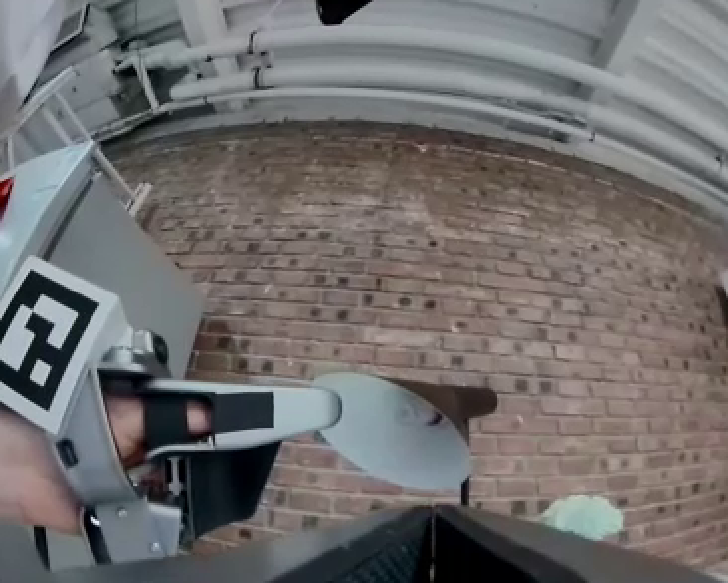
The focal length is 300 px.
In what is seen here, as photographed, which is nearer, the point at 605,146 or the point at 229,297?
the point at 229,297

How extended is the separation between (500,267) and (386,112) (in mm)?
989

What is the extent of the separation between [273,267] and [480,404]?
2.795 feet

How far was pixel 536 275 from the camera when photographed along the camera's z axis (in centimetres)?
93.7

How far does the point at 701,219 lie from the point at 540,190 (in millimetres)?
1147

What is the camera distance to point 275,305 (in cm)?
95.9

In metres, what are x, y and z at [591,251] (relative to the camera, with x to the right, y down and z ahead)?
(0.874, -0.196, 0.980)

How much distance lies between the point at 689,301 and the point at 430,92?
4.801 ft

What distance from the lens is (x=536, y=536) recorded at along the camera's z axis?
0.056m

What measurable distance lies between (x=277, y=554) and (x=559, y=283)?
1.111 m

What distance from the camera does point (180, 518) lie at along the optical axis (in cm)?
12.0

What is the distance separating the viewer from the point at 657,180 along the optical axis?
1213 millimetres

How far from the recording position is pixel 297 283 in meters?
0.991

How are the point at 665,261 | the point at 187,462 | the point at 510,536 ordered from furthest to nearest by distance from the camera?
1. the point at 665,261
2. the point at 187,462
3. the point at 510,536

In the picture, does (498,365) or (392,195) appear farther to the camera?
(392,195)

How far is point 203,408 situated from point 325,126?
1.566 metres

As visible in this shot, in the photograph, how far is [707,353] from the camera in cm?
71.0

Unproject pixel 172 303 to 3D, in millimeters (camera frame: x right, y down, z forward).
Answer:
(-500, 15, 763)

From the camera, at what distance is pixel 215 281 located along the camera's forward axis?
103.4 cm

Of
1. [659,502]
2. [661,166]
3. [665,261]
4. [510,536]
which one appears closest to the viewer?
[510,536]

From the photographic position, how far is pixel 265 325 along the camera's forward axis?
0.928 meters

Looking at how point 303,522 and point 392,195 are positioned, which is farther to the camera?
point 392,195

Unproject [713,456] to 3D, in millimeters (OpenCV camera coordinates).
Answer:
(1236, 545, 510)
